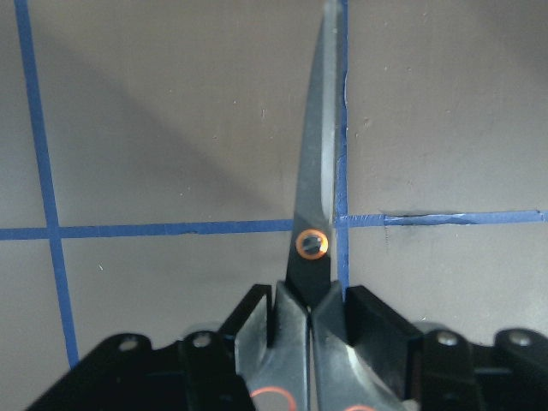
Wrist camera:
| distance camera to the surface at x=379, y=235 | 13 inches |
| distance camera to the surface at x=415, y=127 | 13 inches |
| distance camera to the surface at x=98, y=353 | 4 inches |
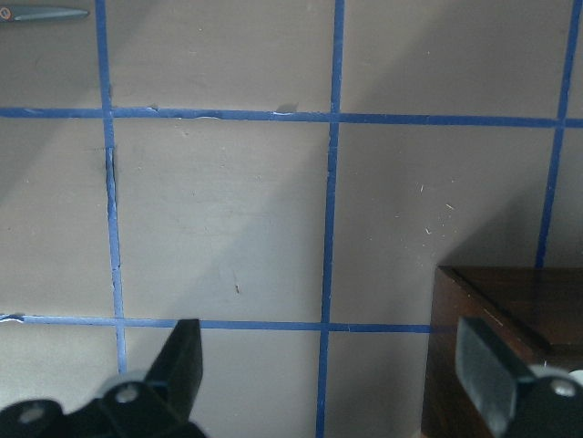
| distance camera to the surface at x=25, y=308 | 19 inches |
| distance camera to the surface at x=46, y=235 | 18 inches |
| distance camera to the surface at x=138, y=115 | 17 inches |
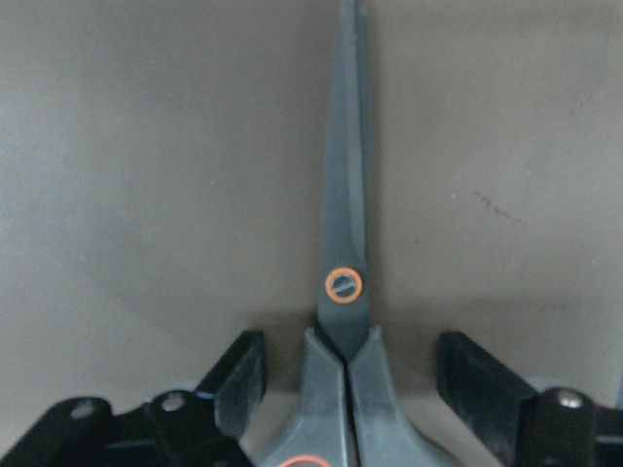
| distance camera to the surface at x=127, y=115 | 5 inches |
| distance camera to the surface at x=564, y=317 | 5 inches |
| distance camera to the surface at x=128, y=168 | 5 inches |
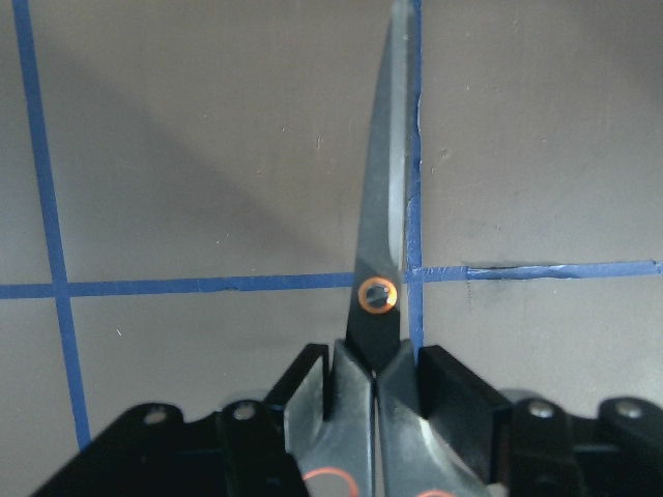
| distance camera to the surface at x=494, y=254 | 13 inches |
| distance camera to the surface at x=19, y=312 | 13 inches |
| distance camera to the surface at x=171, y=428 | 4 inches |
